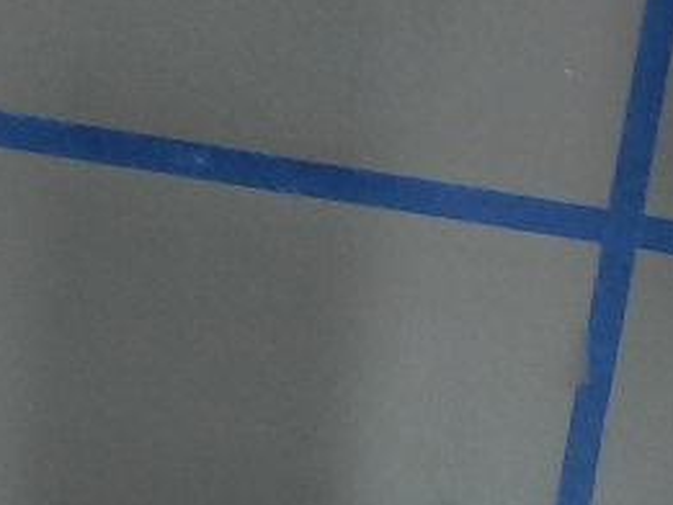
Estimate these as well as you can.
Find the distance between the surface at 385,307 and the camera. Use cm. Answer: 33.5 centimeters
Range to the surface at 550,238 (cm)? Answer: 32.8 centimeters
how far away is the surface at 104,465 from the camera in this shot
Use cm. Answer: 34.7 centimeters
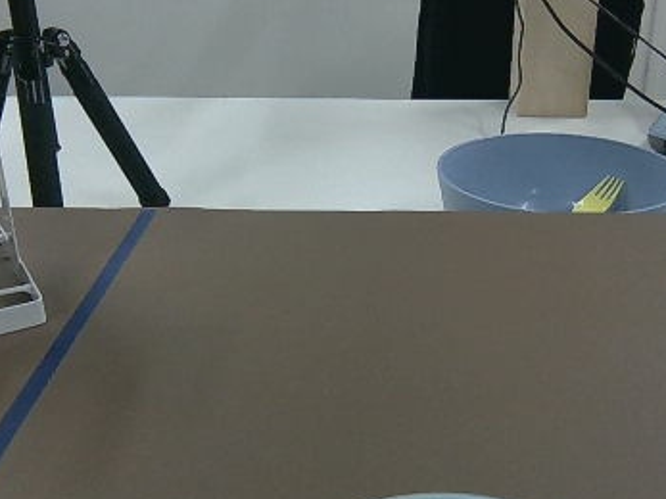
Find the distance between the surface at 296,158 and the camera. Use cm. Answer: 104.3 centimeters
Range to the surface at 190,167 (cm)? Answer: 101.2 centimeters
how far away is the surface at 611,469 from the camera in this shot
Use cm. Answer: 35.4 centimeters
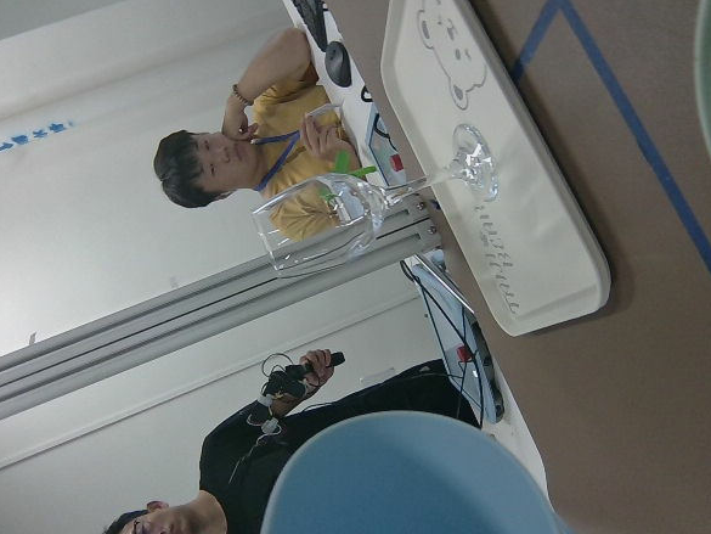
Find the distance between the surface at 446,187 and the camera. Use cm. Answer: 57.8 centimeters
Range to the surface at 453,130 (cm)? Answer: 50.9 centimeters
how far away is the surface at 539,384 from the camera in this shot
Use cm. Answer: 55.7 centimeters
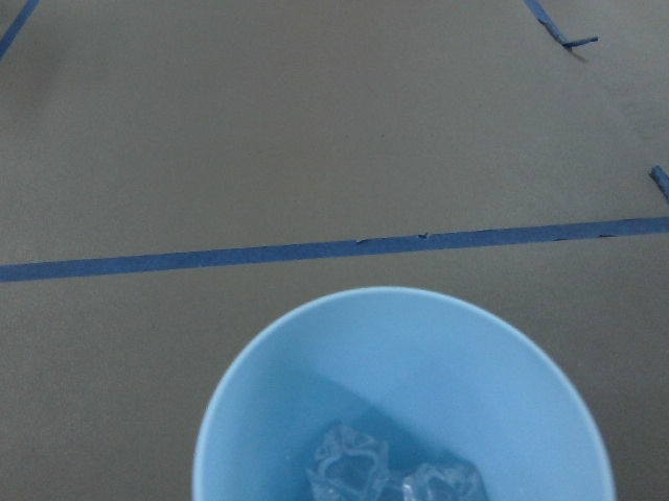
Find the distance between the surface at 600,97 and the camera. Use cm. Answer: 30.7 centimeters
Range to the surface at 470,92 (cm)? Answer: 31.1 centimeters
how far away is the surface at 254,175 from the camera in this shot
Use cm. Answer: 26.4 centimeters
